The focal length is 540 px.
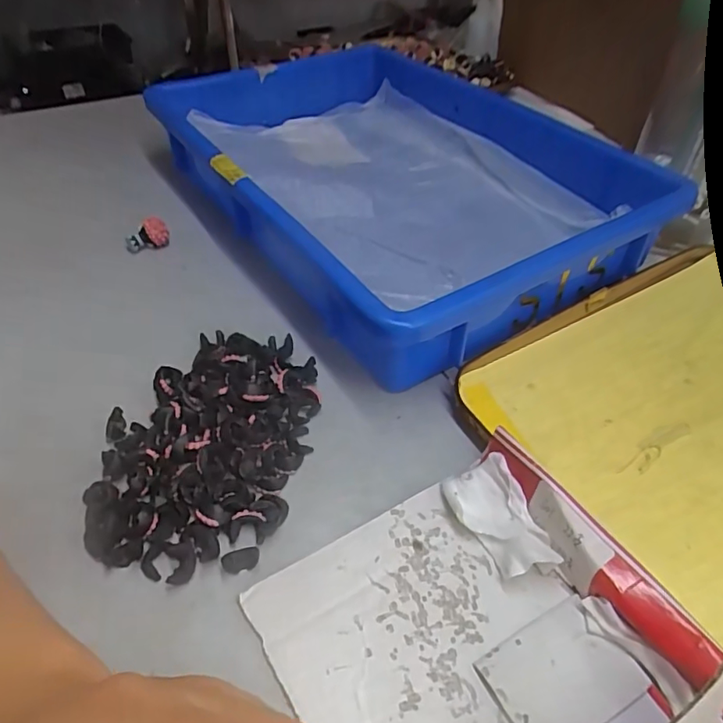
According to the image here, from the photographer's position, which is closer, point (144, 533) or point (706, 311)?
point (144, 533)

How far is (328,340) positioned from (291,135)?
273mm

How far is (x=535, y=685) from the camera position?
19.3 cm

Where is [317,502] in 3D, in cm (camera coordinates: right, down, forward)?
(-2.1, 6.6, 25.0)

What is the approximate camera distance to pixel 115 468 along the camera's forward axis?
0.820 feet

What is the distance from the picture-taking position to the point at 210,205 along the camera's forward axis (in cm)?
43.0

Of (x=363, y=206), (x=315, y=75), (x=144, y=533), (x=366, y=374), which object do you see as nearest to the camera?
(x=144, y=533)

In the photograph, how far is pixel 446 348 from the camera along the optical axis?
0.29 meters

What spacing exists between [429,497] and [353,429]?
0.179ft

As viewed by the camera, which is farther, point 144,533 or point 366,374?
point 366,374

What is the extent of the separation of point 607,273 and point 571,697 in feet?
0.81

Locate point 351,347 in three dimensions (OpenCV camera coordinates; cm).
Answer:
(-0.5, -0.8, 29.8)

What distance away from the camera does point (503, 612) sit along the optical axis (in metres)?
0.21

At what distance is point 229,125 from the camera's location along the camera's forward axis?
48.7 centimetres

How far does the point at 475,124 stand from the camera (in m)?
0.47

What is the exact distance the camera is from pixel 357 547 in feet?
0.76

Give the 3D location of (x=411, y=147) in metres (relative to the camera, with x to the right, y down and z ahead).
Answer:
(0.045, -0.197, 0.492)

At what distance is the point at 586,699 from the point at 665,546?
80mm

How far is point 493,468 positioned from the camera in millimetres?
247

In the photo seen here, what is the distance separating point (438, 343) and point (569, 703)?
16.3 cm

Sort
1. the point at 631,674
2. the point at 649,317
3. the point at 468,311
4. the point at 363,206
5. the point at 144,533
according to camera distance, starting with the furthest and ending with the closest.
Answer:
the point at 363,206
the point at 649,317
the point at 468,311
the point at 144,533
the point at 631,674

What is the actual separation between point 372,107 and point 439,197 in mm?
178

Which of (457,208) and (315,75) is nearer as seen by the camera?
(457,208)
